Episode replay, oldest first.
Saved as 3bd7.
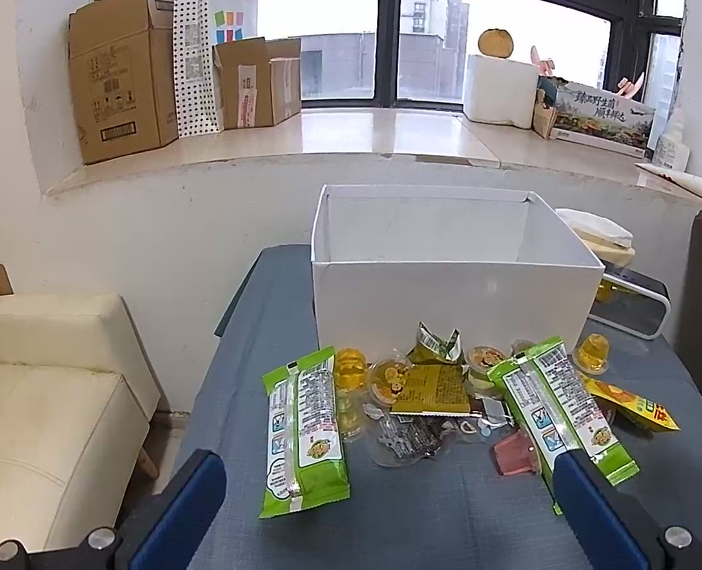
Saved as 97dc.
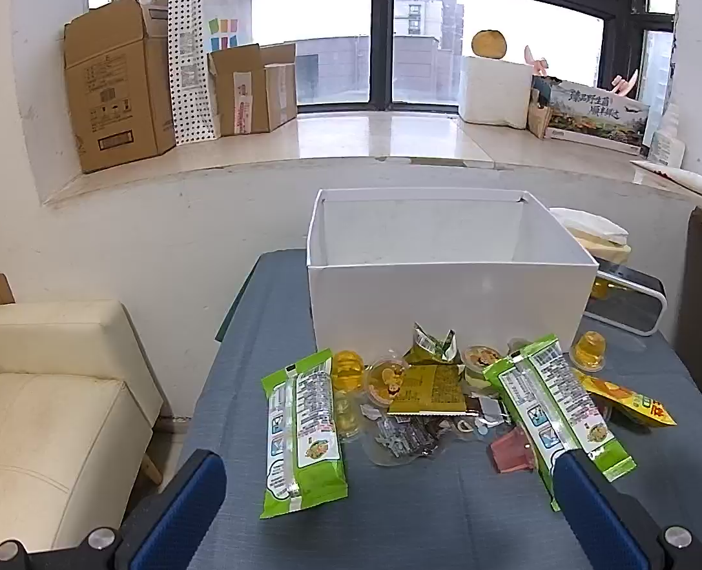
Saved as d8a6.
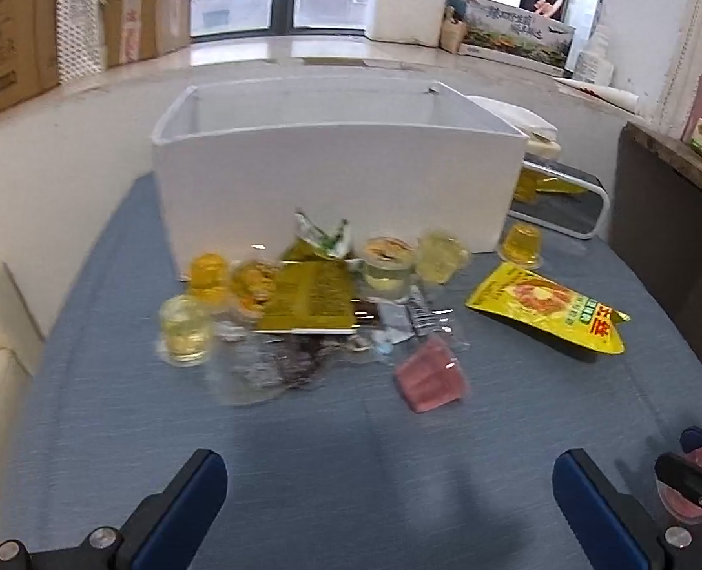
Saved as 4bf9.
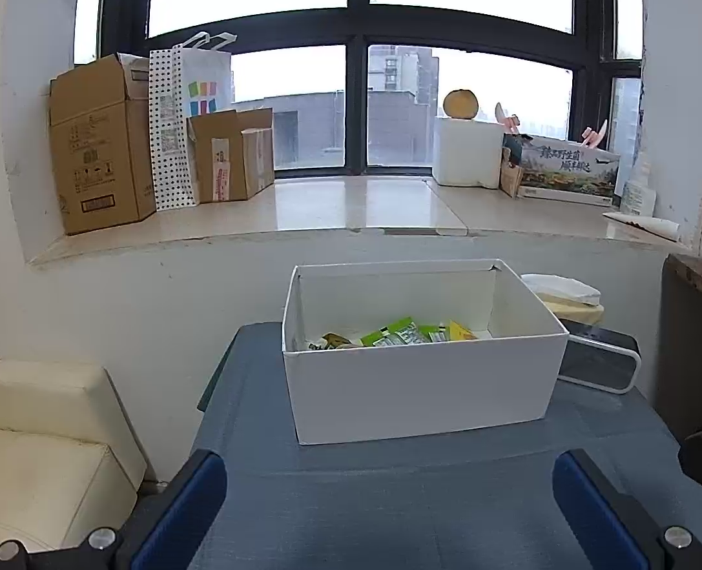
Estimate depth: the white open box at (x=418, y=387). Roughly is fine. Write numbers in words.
thirty-seven centimetres
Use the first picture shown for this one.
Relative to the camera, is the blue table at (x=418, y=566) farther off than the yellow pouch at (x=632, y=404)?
no
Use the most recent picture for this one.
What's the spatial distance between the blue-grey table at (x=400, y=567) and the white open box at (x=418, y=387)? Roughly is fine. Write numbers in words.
seventeen centimetres
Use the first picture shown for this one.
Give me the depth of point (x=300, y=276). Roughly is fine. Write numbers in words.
fifty-five centimetres
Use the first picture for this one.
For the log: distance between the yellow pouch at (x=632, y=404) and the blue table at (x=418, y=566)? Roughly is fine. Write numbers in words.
twenty-four centimetres
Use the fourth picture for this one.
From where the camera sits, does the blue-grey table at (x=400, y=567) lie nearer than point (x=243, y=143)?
yes
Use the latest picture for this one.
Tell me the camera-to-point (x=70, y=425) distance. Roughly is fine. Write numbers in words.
sixty-nine centimetres
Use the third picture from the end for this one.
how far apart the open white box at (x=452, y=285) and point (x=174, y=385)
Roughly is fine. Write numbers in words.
eighty-three centimetres
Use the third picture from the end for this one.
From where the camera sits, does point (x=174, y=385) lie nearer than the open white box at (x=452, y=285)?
no
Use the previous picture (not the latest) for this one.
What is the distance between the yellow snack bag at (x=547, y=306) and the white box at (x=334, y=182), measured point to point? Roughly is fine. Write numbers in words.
nineteen centimetres
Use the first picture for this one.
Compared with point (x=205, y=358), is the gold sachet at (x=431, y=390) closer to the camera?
yes
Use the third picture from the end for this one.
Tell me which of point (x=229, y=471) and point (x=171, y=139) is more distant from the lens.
point (x=171, y=139)
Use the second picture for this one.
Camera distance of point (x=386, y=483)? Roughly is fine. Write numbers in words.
twenty-nine centimetres
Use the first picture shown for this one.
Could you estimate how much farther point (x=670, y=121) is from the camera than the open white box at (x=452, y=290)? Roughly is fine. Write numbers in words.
thirty-three centimetres
